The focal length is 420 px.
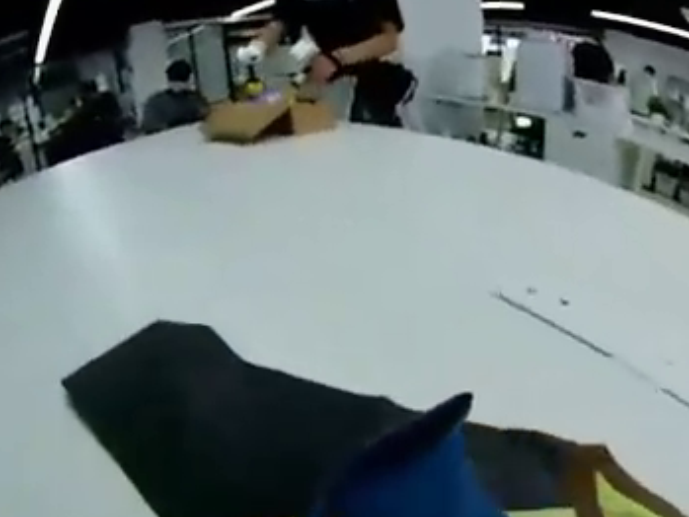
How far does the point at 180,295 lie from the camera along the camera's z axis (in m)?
0.380

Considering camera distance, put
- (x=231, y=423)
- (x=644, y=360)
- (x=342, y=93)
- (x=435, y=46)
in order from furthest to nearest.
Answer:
(x=435, y=46), (x=342, y=93), (x=644, y=360), (x=231, y=423)

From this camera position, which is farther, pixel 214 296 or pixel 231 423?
pixel 214 296

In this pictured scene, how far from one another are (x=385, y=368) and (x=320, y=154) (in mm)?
680

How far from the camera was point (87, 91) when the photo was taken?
13.761 ft

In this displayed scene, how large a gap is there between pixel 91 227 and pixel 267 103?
658 mm

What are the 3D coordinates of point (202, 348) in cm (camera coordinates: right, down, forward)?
(-10.4, 6.5, 28.9)

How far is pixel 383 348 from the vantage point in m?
0.303

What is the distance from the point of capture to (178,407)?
9.29 inches

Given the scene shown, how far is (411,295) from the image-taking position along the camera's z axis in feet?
1.218

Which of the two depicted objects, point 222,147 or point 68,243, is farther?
point 222,147

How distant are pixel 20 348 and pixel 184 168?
0.639m

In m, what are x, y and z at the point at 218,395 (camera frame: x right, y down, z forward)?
(-0.081, 0.087, 0.250)

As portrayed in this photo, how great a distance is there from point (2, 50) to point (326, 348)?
586.5 centimetres

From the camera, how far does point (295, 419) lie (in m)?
0.239

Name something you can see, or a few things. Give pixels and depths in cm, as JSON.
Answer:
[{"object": "person", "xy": [340, 6], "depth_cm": 114.7}, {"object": "cardboard box", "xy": [247, 119], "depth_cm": 108.8}]

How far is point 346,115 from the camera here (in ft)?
4.463

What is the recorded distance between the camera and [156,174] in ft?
2.785
